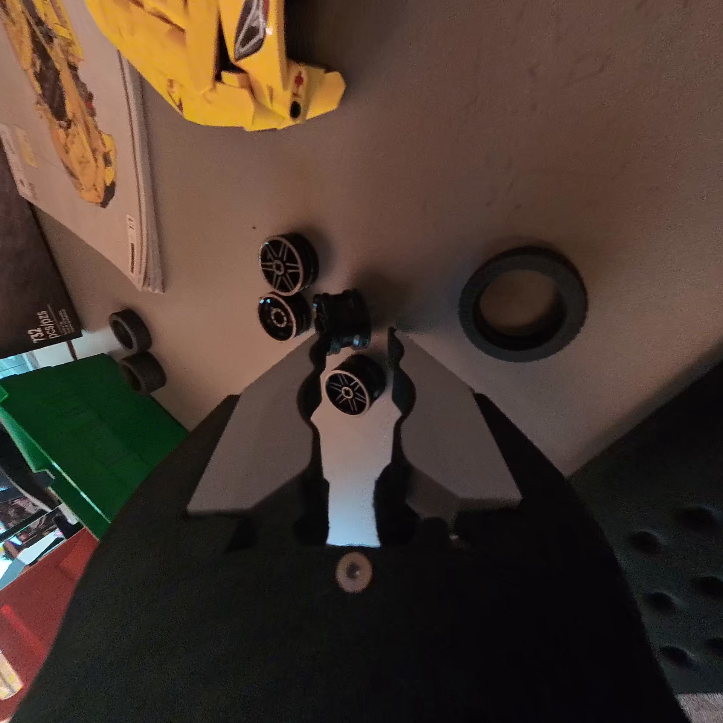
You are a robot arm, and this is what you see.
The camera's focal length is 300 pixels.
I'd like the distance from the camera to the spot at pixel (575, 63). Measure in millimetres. approximately 88 mm
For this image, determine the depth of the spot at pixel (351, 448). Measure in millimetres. approximately 219 mm
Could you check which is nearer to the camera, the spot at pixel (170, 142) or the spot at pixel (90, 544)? the spot at pixel (170, 142)
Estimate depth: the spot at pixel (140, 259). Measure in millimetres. approximately 227 mm
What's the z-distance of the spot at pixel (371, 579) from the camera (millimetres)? approximately 51 mm
